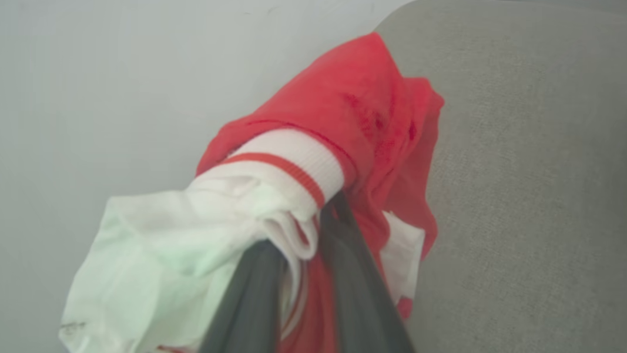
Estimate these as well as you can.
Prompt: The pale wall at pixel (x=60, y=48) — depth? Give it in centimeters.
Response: 30.6

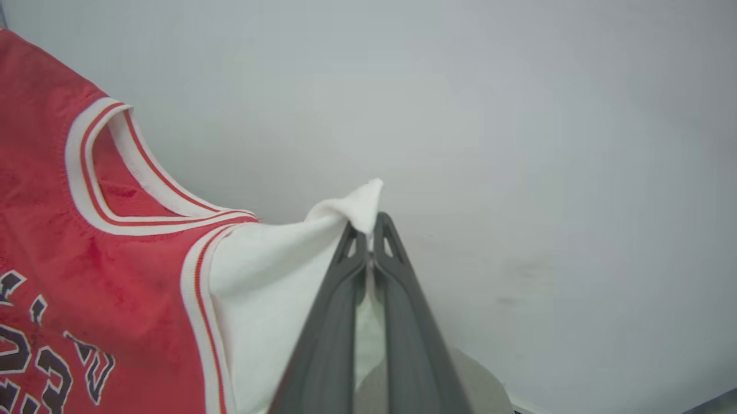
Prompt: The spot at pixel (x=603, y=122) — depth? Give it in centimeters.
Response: 43.0

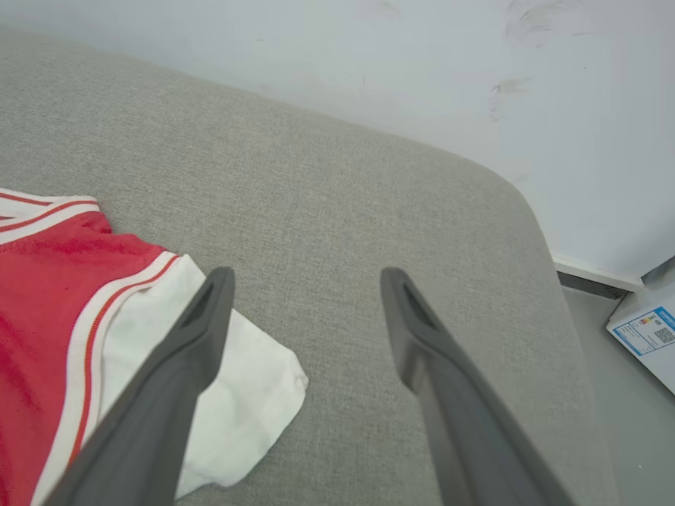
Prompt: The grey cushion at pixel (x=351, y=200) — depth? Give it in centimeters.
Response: 32.7

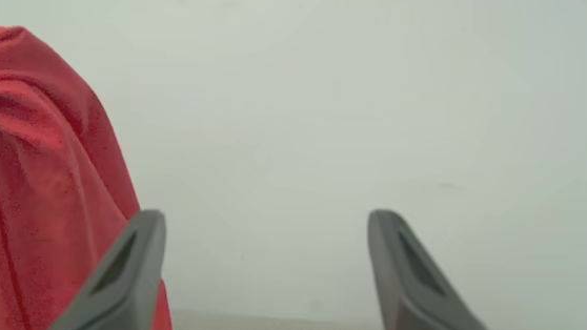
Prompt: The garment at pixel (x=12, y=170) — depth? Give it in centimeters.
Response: 19.4

